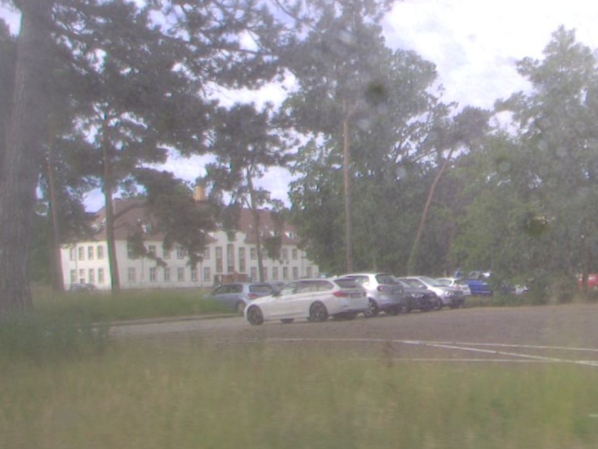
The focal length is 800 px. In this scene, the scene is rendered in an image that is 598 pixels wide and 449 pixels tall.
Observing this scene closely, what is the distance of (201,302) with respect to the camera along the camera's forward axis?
127 ft

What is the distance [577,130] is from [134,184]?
2396 cm

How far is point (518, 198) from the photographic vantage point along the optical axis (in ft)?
96.6

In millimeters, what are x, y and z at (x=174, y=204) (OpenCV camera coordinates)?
(-6046, -872, 42950)

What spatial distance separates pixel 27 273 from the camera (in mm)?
15263

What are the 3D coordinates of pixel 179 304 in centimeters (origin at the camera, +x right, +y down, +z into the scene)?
(-519, 351, 3774)

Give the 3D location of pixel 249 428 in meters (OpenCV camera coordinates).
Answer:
(-0.32, 1.30, 5.39)

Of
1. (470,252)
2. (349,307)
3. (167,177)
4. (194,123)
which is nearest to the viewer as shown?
(194,123)

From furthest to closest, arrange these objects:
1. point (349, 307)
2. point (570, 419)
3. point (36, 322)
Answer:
point (349, 307) > point (36, 322) > point (570, 419)

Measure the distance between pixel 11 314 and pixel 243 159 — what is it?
29.1 ft

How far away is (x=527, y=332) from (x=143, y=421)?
12.1 metres

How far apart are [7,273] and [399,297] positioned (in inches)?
633

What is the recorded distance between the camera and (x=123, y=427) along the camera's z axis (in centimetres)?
546

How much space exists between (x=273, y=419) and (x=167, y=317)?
105 feet

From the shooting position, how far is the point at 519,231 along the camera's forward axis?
31.9 metres

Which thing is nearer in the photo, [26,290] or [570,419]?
[570,419]

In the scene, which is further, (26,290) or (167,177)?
(167,177)

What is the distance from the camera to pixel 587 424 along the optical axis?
477 cm

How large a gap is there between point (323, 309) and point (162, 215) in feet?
57.1

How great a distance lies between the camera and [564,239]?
101 ft

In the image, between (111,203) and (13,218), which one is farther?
(111,203)

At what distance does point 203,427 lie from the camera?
16.1 ft

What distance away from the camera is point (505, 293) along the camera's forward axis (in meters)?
32.9
